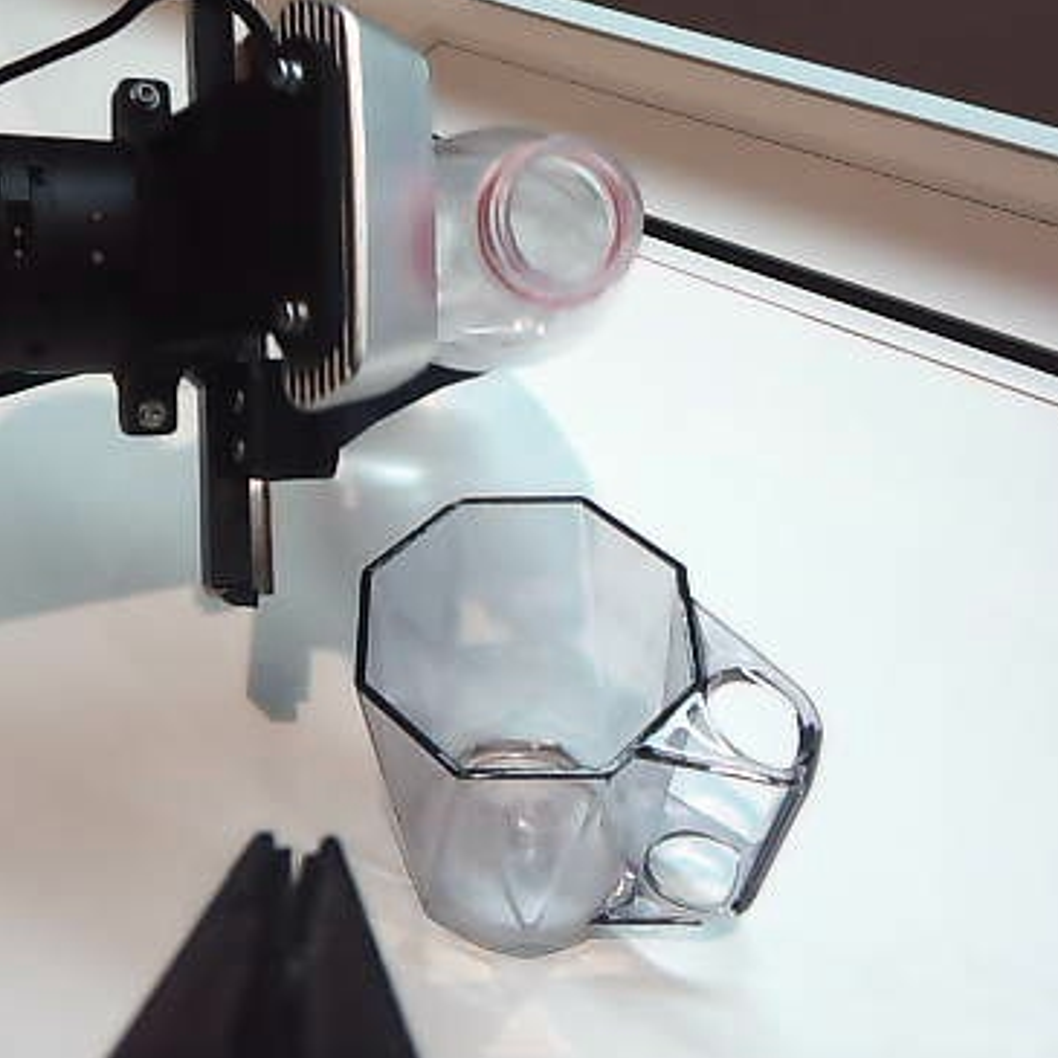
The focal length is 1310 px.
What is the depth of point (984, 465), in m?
0.470
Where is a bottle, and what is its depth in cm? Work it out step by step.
Pixel: (540, 210)
Edge pixels: (439, 249), (633, 249)
Apparent span = 633 - 439 = 194 px
Physical span ≈ 3.9 cm
Depth = focal length · physical span / apparent span = 1310 · 3.9 / 194 = 26.3 cm
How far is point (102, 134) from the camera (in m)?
0.638
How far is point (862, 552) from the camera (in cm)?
44.3
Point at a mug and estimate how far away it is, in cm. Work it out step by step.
Pixel: (566, 639)
Edge pixels: (532, 500), (647, 923)
Apparent span = √((647 - 532)² + (923 - 500)²) = 438 px
Physical span ≈ 11.8 cm
Depth = focal length · physical span / apparent span = 1310 · 11.8 / 438 = 35.3 cm
